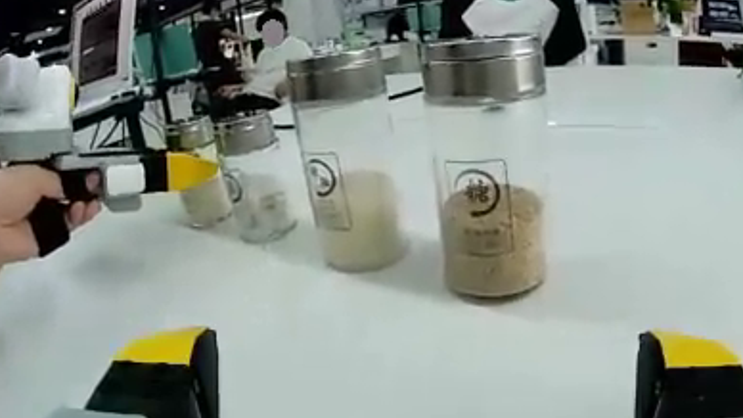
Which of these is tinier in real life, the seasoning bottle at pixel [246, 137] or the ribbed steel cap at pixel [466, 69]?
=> The ribbed steel cap.
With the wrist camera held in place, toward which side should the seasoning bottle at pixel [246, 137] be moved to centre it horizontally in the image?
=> Right.
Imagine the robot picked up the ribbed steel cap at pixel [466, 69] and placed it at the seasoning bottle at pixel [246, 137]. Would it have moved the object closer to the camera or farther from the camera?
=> Farther.
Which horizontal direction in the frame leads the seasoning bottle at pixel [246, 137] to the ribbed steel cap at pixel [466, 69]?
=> Right.
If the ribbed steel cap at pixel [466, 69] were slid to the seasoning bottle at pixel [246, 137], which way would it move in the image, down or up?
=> Down.
